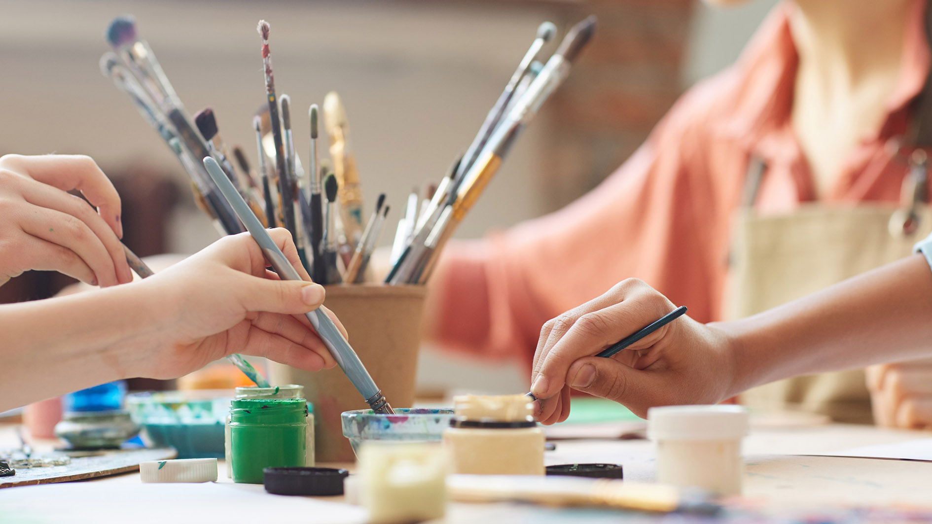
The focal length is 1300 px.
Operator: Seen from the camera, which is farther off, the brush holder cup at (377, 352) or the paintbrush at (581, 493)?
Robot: The brush holder cup
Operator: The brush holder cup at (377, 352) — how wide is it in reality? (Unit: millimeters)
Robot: 84 millimeters
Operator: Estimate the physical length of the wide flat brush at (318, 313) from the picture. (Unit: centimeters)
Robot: 19.0 centimeters
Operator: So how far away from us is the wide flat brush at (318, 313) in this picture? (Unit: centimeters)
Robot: 78.4 centimeters
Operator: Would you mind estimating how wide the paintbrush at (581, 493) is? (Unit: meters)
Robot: 0.013 meters
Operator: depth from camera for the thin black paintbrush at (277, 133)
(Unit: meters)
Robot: 0.871 meters
